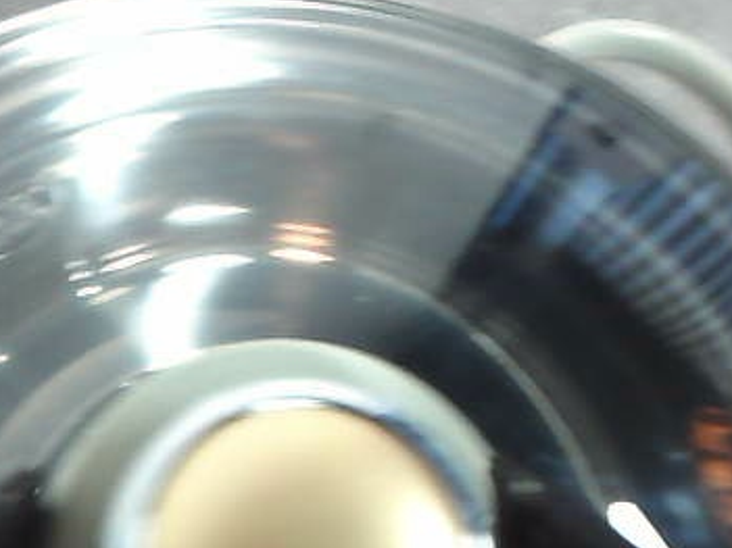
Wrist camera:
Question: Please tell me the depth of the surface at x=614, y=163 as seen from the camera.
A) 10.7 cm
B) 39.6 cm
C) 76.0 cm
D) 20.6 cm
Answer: D

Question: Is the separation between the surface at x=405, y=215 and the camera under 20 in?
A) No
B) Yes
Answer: B

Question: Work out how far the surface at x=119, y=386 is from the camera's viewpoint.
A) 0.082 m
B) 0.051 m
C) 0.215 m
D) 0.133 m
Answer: C

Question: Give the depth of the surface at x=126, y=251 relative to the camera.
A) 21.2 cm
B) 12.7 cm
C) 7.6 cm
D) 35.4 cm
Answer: A

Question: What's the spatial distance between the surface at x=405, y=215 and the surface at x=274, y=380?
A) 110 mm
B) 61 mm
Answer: A

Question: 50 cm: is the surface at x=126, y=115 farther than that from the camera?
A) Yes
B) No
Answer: B

